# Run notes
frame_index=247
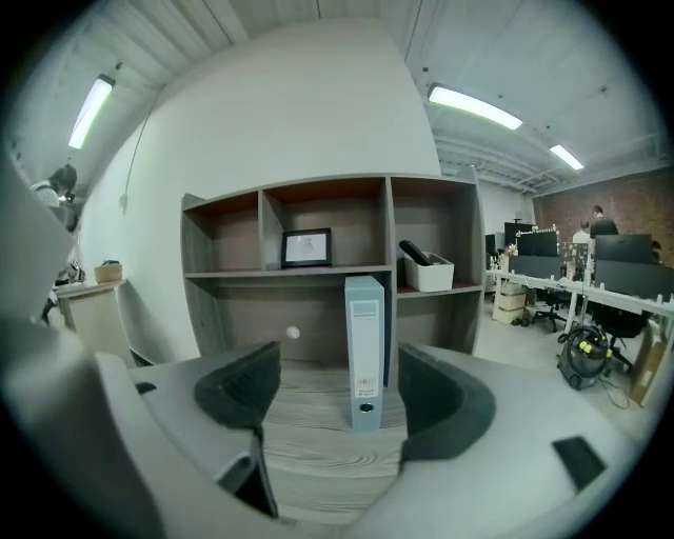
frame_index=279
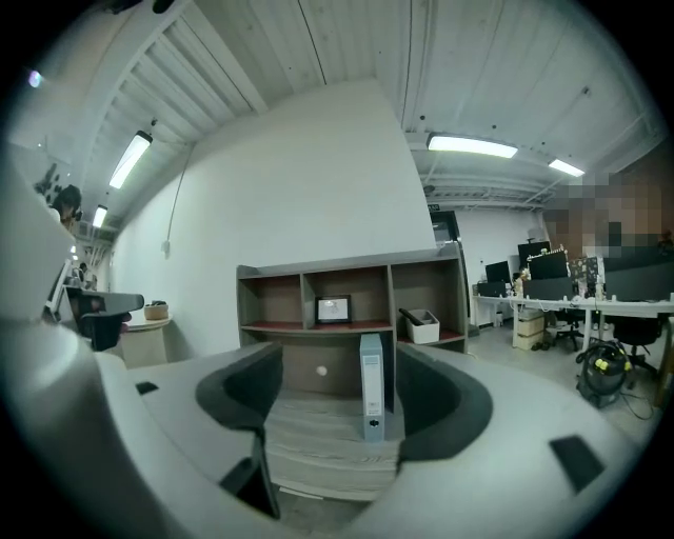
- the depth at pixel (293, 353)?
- 659 mm
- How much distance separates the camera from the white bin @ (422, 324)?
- 459 mm
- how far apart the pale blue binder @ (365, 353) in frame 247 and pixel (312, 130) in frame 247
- 675 mm
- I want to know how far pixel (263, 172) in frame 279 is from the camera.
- 831 mm
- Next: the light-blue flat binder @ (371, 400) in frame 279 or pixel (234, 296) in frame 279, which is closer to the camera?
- The light-blue flat binder @ (371, 400) in frame 279
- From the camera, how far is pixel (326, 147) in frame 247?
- 459 mm
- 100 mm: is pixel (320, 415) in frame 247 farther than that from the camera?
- Yep
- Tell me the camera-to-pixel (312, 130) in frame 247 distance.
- 455 mm
